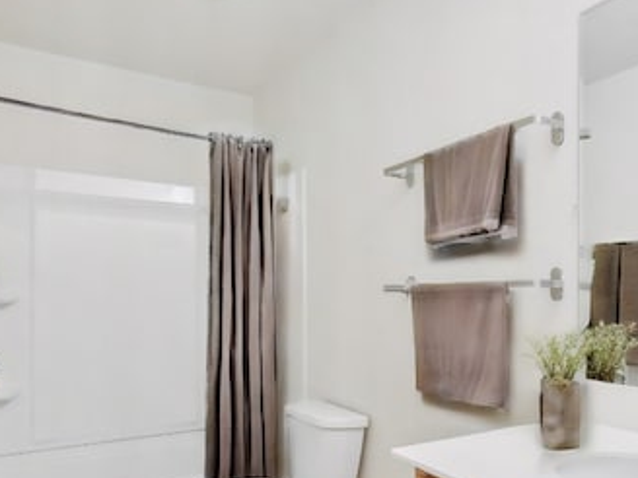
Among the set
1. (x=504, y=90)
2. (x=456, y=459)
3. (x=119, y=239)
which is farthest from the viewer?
(x=119, y=239)

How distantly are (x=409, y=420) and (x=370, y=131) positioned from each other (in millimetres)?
1178

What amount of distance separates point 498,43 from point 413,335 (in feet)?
3.31

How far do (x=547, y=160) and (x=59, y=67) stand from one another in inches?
97.4

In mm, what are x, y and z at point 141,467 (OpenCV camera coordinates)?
(-860, 1129, 2620)

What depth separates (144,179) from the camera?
300 centimetres

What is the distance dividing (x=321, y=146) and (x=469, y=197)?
1.14 metres

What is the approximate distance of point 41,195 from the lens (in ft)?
8.86

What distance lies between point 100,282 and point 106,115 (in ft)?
2.90

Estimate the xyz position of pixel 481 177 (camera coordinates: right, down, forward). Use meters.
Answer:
(0.49, -0.17, 1.61)

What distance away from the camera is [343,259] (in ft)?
8.01

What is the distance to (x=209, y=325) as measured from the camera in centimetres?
273

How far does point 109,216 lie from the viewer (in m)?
2.80

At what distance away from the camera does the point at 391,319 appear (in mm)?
2088

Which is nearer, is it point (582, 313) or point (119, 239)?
point (582, 313)

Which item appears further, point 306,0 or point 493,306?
point 306,0

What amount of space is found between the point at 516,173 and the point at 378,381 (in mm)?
999

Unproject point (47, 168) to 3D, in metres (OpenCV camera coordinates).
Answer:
(-1.29, -0.32, 2.79)

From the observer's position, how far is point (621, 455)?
1.10 m

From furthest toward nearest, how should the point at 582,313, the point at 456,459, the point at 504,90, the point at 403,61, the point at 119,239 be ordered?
the point at 119,239, the point at 403,61, the point at 504,90, the point at 582,313, the point at 456,459

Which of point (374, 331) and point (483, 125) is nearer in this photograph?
point (483, 125)

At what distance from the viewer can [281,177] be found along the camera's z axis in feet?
9.97

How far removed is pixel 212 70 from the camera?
308 cm
